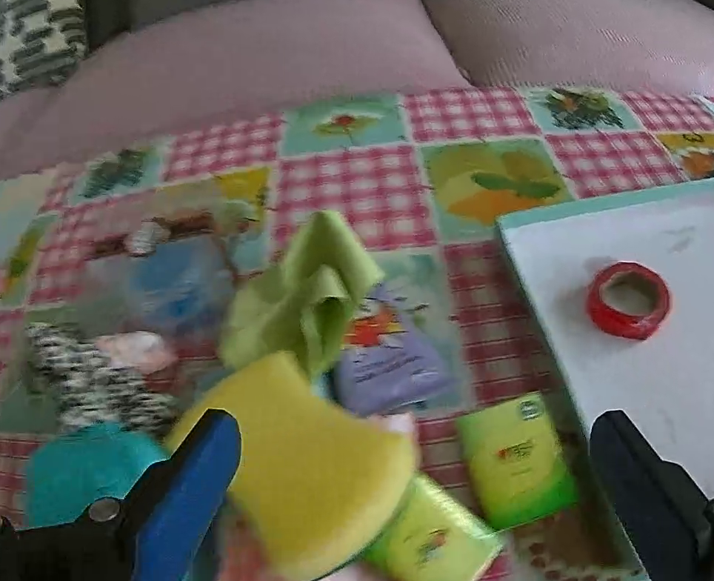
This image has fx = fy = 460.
Q: Where along the depth axis is pixel <391, 79>, counting from the camera?
A: From the lens, pixel <391, 79> is about 0.490 m away.
Q: What's the z-distance of pixel <183, 271> from the camera?
A: In this image, the depth of pixel <183, 271> is roughly 0.269 m.
Q: What depth would a depth sensor at the camera report for pixel <475, 529>?
A: From the lens, pixel <475, 529> is about 0.185 m away.
